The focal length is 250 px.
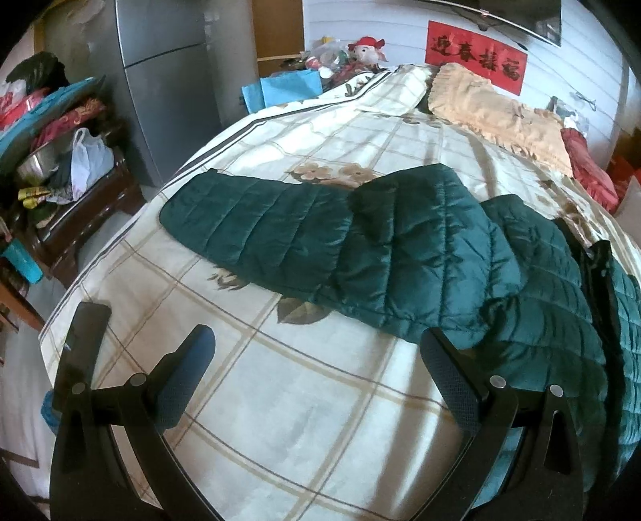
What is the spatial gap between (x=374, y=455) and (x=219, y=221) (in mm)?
265

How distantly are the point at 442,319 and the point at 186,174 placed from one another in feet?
1.358

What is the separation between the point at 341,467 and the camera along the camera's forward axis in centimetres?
12.7

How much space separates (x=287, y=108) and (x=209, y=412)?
591mm

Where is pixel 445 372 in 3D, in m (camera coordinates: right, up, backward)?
(0.050, -0.043, -0.080)

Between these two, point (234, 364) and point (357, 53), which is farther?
point (357, 53)

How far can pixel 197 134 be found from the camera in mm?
1204

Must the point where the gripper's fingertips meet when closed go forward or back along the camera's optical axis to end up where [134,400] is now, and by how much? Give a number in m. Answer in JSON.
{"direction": "back", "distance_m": 0.079}

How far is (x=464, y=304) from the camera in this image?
16.7 cm

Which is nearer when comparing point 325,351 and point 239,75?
point 325,351

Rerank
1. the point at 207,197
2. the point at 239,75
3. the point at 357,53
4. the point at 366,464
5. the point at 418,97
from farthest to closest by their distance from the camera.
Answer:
the point at 239,75 > the point at 357,53 > the point at 418,97 > the point at 207,197 > the point at 366,464

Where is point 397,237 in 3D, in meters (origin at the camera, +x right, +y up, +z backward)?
(0.066, 0.021, -0.196)

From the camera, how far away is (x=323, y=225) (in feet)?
0.769

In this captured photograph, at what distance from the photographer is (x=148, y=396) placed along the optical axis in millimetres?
57

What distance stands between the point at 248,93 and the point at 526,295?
0.993 meters

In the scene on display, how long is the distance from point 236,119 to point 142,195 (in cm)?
89.4

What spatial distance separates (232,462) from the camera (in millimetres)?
128

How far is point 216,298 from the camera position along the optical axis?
220 millimetres

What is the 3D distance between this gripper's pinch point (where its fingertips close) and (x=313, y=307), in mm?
82

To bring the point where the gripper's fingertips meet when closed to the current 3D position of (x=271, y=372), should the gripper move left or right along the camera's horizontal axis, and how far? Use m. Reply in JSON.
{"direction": "left", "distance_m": 0.035}

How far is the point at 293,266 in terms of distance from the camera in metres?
0.212

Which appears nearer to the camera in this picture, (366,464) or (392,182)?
(366,464)

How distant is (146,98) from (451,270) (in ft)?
4.468

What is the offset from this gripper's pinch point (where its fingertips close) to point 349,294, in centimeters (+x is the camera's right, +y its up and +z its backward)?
(2.4, 1.0, -5.6)

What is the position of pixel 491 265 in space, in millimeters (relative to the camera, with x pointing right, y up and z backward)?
(151, -2, -176)

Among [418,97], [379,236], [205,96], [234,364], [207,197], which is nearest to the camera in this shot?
[234,364]

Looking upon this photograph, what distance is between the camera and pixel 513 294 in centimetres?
17.0
